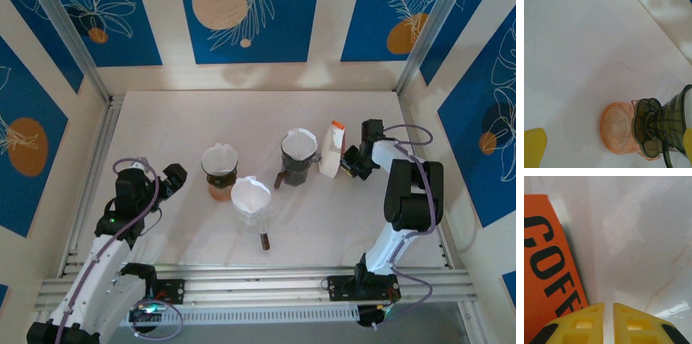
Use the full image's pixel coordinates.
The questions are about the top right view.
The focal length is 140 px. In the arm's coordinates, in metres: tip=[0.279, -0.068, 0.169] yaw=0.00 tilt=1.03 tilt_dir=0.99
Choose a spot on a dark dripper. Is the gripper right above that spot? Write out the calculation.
Dark dripper: pixel (672, 119)
Where the gripper would land: (545, 135)
Error right in the image ≈ 0.091 m
Error up in the image ≈ 0.016 m
Image right, in the arm's axes = (cos(yaw), sin(yaw)) = (cos(0.00), sin(0.00)) = (1.000, 0.000)
Image up, in the arm's axes = (-sin(yaw), cos(yaw)) = (0.000, 1.000)
Move = error right × image right + error up × image up = 0.091 × (1.000, 0.000) + 0.016 × (0.000, 1.000) = (0.091, 0.016) m
New position = tip + move = (0.279, -0.068) + (0.091, 0.016) = (0.370, -0.052) m
Distance to move = √(0.091² + 0.016²) = 0.092 m
Lined up (within 0.02 m)? 0.092 ≥ 0.02, so no
